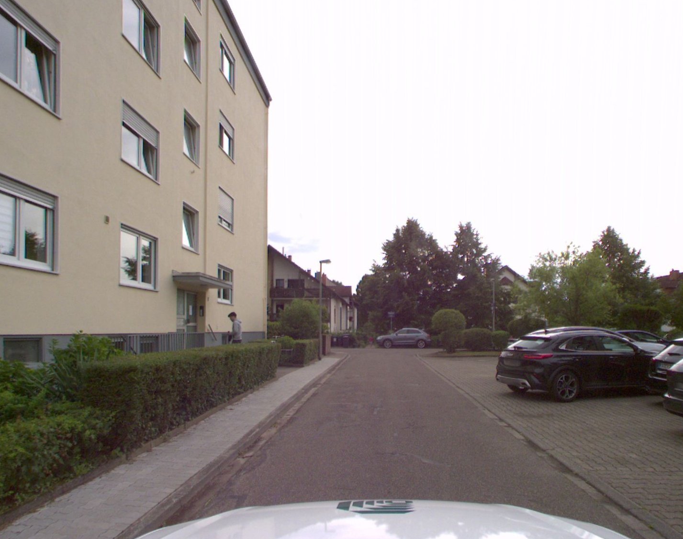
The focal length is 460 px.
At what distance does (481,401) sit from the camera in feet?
30.3

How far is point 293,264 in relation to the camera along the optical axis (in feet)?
175

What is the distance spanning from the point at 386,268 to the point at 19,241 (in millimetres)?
35085

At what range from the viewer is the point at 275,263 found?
2175 inches

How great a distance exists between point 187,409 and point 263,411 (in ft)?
5.30

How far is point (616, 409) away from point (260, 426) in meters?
6.66

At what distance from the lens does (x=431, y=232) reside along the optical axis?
41795mm

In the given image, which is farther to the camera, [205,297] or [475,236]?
[475,236]

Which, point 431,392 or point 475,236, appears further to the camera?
point 475,236

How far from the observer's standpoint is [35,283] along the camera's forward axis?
8.06 metres

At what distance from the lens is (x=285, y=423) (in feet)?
25.1

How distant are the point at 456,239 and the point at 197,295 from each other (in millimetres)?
31048

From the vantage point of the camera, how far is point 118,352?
275 inches

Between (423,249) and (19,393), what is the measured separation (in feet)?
132

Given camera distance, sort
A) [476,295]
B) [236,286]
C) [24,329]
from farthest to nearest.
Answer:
1. [476,295]
2. [236,286]
3. [24,329]

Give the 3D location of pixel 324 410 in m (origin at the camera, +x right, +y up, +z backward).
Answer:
(-0.29, -2.57, -8.35)

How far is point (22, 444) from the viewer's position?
12.1 ft

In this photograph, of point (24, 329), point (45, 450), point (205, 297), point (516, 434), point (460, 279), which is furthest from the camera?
point (460, 279)

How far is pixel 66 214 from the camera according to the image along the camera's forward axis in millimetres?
9048

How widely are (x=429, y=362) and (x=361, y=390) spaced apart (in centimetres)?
982

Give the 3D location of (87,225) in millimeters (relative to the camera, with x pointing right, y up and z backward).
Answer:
(-4975, 827, -9636)

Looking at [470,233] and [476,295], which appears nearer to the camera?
[476,295]

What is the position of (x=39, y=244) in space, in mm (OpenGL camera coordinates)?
(-5348, 405, -8719)
